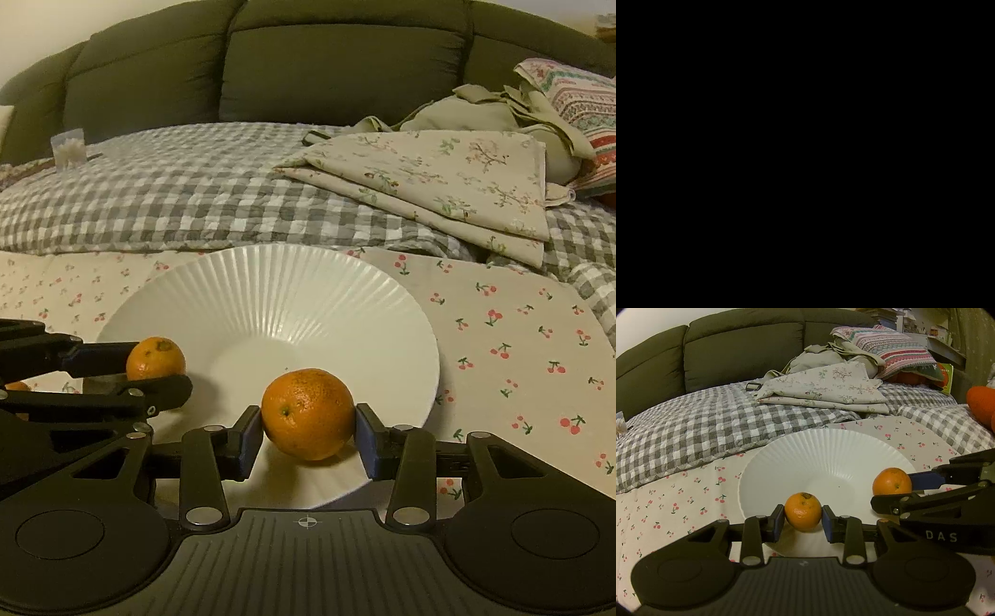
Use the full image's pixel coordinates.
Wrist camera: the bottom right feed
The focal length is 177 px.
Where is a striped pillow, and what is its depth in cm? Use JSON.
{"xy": [888, 348], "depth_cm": 45.4}
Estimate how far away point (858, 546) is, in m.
0.07
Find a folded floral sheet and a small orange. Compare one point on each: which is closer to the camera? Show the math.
Folded floral sheet: pixel (824, 386), depth ≈ 44.8 cm
Small orange: pixel (803, 509), depth ≈ 14.2 cm
Depths: 14.2 < 44.8
Closer to the camera: small orange
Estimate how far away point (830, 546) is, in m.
0.14
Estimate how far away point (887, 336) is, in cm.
47.9
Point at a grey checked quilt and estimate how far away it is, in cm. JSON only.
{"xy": [694, 431], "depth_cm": 28.6}
